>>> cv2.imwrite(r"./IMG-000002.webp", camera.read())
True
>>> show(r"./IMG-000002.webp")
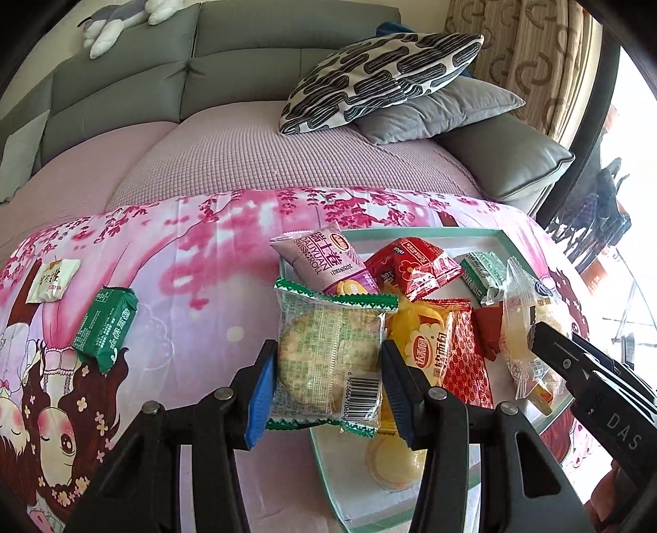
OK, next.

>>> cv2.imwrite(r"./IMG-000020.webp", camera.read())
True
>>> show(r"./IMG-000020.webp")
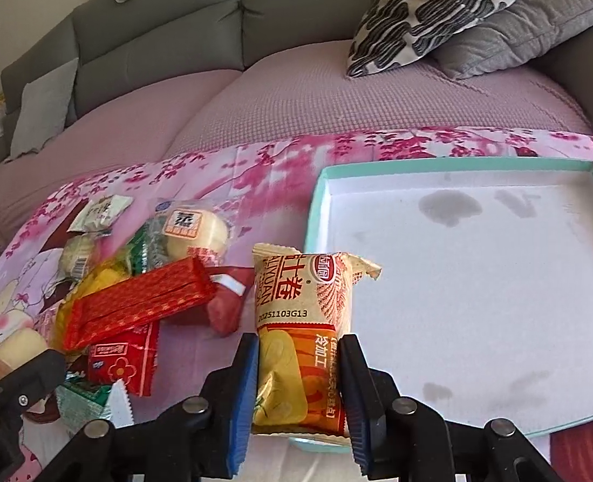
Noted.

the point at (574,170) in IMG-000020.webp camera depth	23.9 centimeters.
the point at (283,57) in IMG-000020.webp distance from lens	75.6 centimeters.
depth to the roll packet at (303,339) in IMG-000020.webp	11.3 centimeters.
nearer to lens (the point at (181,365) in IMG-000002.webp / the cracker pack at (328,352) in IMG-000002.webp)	The cracker pack at (328,352) in IMG-000002.webp.
